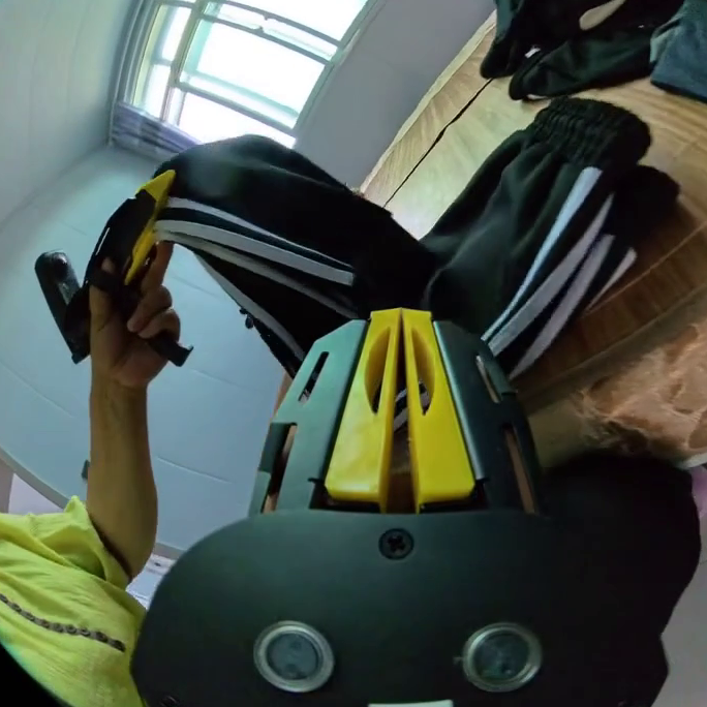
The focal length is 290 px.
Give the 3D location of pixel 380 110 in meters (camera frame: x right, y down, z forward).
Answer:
(0.161, -2.230, 2.079)

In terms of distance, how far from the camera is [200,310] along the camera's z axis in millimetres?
2462

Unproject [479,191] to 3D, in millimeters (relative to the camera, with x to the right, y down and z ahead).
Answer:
(184, -245, 364)

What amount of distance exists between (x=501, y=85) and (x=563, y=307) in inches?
31.70

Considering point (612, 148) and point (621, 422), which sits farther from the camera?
point (621, 422)

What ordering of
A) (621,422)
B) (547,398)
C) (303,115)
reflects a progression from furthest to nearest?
1. (303,115)
2. (547,398)
3. (621,422)

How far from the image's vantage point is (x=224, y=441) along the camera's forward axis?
7.037 feet

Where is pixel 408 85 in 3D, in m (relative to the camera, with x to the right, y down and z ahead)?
(0.376, -2.314, 1.802)

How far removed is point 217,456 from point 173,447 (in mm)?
356

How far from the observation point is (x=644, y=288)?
151 millimetres

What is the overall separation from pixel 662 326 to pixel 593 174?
132mm

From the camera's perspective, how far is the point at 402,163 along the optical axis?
3.737ft

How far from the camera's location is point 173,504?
1.81 m

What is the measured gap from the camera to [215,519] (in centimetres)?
189.2

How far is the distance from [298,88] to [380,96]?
898 millimetres

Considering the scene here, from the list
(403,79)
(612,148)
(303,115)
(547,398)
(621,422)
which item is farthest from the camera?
(303,115)

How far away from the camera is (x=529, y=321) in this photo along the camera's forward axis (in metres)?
0.21

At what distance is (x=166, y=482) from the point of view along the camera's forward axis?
1854 mm

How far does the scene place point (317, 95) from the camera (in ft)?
6.80

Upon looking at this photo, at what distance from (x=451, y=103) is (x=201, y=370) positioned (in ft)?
8.06

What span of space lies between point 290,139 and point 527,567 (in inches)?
137.42

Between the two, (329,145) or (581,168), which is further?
(329,145)

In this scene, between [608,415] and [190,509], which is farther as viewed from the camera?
[190,509]
